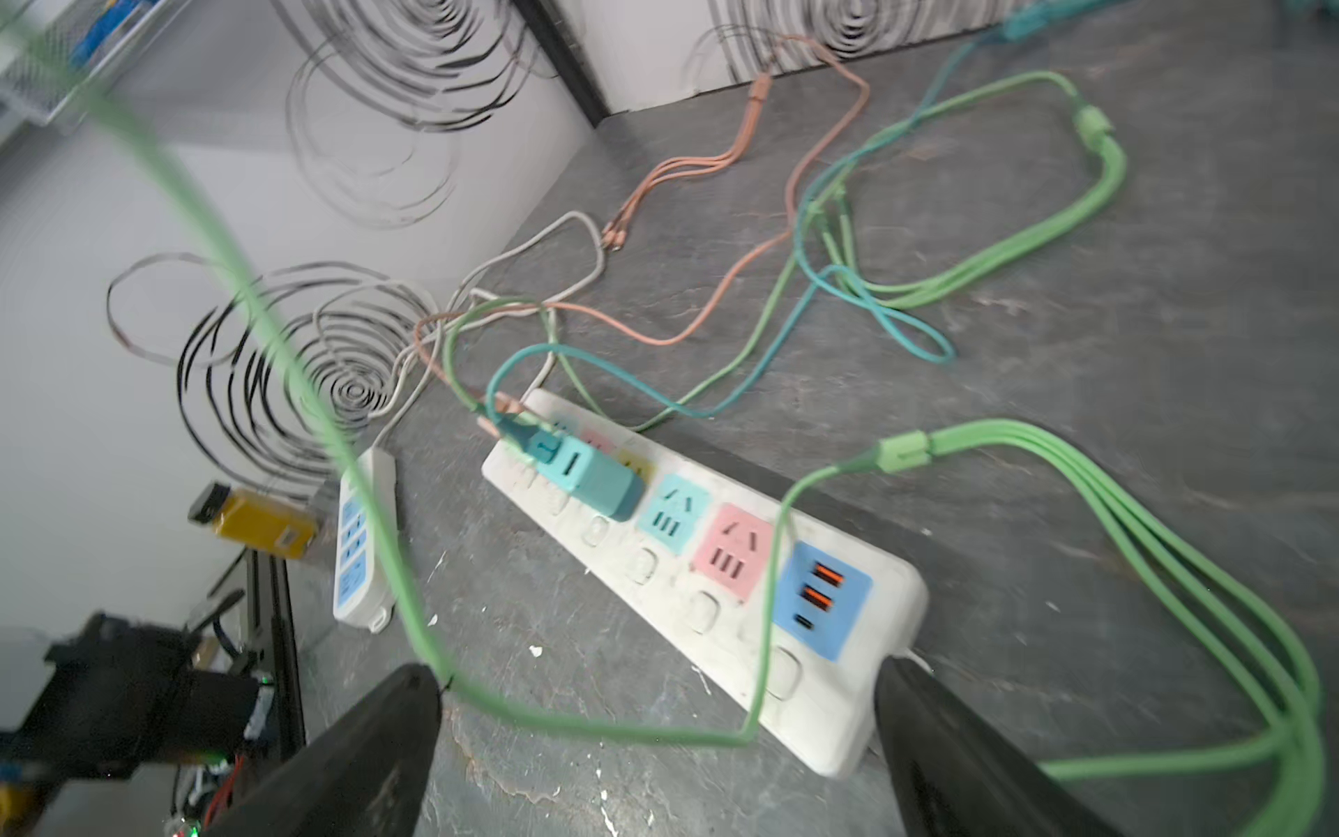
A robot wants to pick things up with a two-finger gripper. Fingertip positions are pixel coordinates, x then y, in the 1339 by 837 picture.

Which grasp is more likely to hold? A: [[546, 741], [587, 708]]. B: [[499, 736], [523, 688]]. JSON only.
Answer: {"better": "B", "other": "finger_hits_object"}

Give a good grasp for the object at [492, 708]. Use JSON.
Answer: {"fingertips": [[533, 755], [550, 692]]}

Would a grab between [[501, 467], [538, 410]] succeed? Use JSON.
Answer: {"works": true}

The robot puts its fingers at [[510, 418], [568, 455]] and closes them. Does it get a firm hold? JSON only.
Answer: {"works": true}

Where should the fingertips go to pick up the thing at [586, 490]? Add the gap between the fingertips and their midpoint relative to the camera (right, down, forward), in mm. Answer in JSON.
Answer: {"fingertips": [[498, 478], [546, 402]], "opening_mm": 46, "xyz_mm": [-72, 13, 254]}

